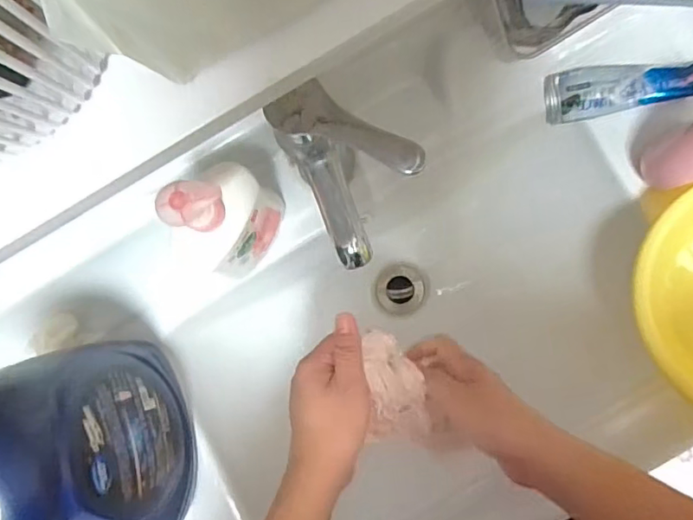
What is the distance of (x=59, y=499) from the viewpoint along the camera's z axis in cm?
35.0

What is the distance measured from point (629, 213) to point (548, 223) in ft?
0.256

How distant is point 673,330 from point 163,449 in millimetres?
481

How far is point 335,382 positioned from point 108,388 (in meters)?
0.177

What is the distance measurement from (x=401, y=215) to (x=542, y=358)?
0.725ft

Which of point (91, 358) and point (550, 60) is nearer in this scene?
point (91, 358)

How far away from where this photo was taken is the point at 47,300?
53.9cm

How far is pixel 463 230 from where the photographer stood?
2.004 feet

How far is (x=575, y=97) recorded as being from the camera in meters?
0.541

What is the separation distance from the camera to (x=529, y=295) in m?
0.606

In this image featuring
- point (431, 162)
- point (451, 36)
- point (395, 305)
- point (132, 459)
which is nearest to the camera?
point (132, 459)

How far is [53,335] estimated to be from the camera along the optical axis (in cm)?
54.4

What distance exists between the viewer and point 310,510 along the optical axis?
0.398 m

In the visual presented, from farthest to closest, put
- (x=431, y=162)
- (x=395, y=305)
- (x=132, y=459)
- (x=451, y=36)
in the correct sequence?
(x=395, y=305), (x=431, y=162), (x=451, y=36), (x=132, y=459)

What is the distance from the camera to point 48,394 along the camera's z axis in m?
0.377

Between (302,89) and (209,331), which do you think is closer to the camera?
(302,89)

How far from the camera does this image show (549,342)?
23.54 inches

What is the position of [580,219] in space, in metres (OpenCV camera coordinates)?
(0.243, -0.042, 0.574)

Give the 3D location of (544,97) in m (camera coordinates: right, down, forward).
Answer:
(0.198, -0.163, 0.553)

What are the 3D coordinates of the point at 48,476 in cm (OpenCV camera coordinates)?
(-18.5, 13.4, 34.7)

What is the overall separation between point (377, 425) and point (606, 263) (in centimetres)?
29.5

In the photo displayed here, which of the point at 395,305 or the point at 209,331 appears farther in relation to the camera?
the point at 395,305

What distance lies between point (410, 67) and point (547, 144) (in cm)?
16.5
